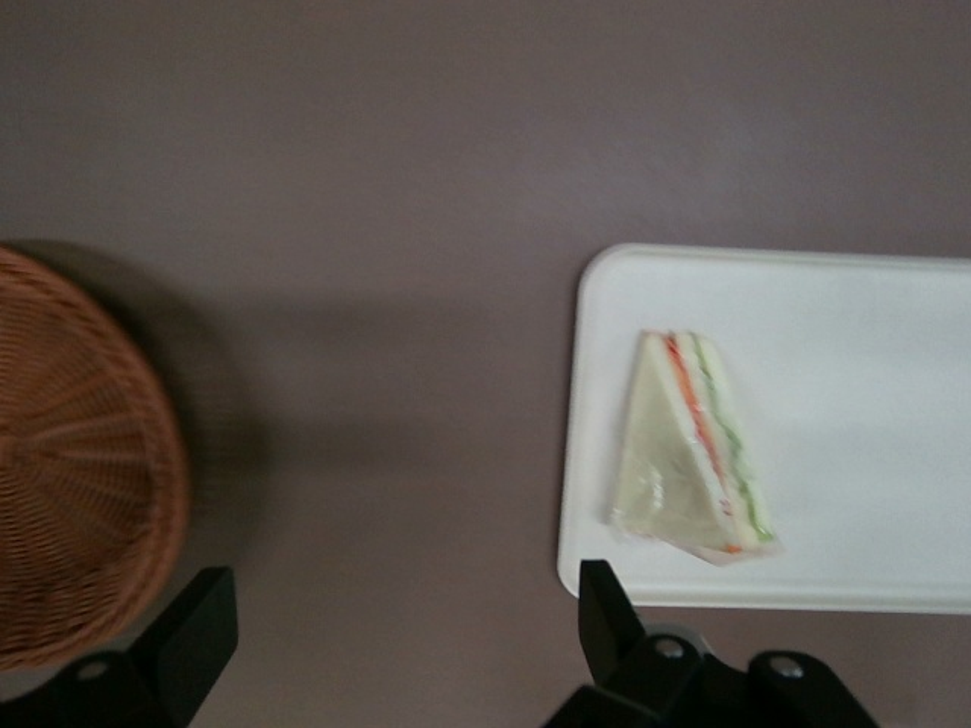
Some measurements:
Is the reddish-brown wicker basket at [75, 470] neither left of the centre nor in the exact middle of the photo?
Answer:
no
Which half of the photo could be discarded by mistake without losing the part of the reddish-brown wicker basket at [75, 470], left or right?
Answer:
right
